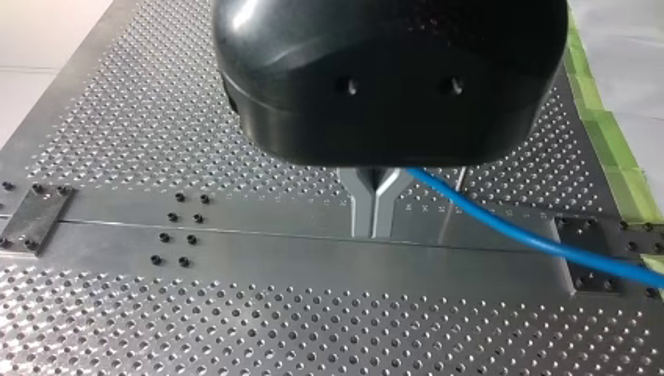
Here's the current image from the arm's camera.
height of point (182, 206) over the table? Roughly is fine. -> Its height is 0.00 meters.
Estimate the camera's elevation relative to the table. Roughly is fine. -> The camera is at 0.44 meters.
